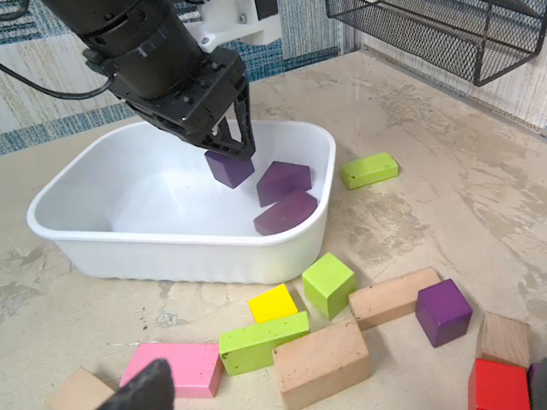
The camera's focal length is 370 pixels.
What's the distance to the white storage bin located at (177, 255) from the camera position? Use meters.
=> 0.313 m
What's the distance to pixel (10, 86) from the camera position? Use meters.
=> 0.599 m
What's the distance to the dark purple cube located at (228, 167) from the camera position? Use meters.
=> 0.358 m
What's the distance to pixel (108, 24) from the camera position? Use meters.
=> 0.239 m
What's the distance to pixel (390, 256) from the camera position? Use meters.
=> 0.326 m
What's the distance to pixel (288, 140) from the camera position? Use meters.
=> 0.399 m
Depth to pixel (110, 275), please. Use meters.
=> 0.355 m
